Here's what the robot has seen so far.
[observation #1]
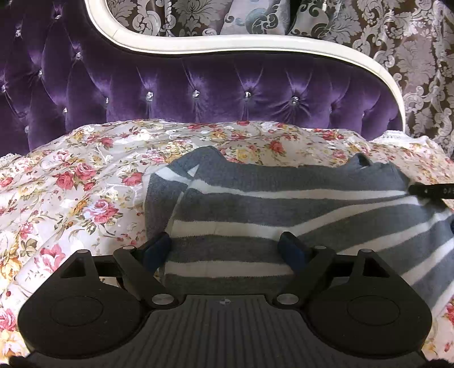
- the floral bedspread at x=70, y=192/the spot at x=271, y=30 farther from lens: The spot at x=271, y=30.
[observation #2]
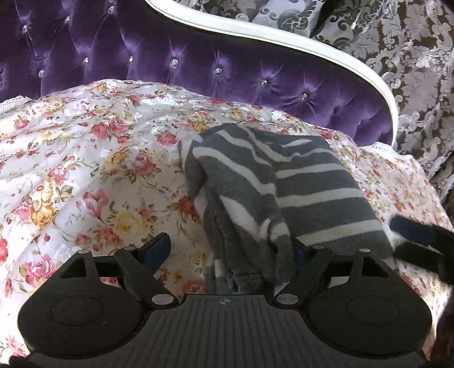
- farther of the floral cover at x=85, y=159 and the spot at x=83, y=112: The spot at x=83, y=112.
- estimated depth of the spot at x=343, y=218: 144 mm.
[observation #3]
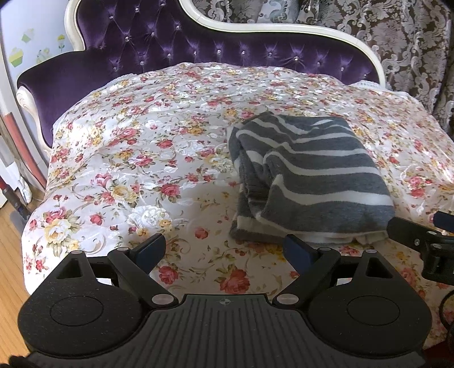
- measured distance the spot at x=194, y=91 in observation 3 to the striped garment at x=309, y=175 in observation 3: 368 mm.
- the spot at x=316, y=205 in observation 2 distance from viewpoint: 155 mm.
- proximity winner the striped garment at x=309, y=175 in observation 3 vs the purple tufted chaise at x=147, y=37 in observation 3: The striped garment.
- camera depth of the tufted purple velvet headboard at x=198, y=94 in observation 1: 355 mm.
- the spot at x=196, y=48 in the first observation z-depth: 330 mm.
